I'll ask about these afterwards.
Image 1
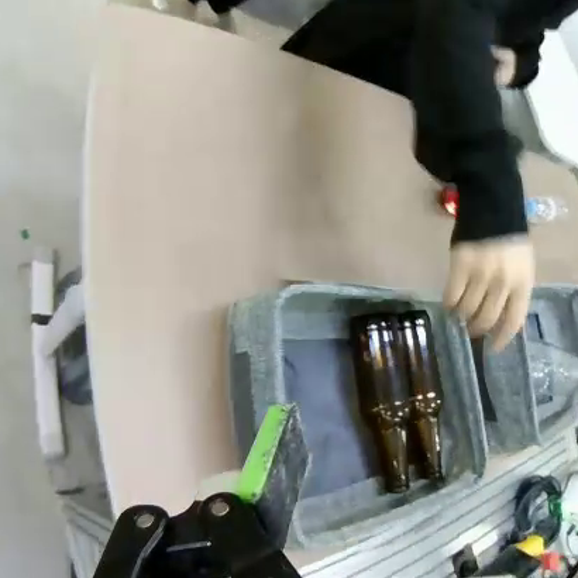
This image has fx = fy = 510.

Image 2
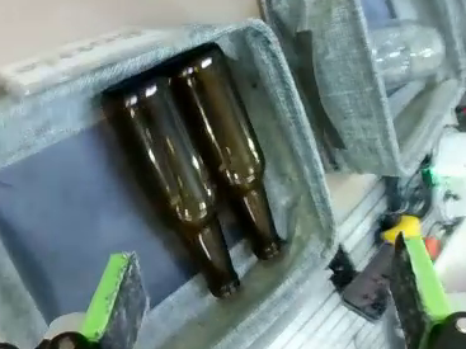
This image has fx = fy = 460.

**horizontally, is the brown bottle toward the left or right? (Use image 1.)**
Right

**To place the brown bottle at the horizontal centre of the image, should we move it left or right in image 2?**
Right

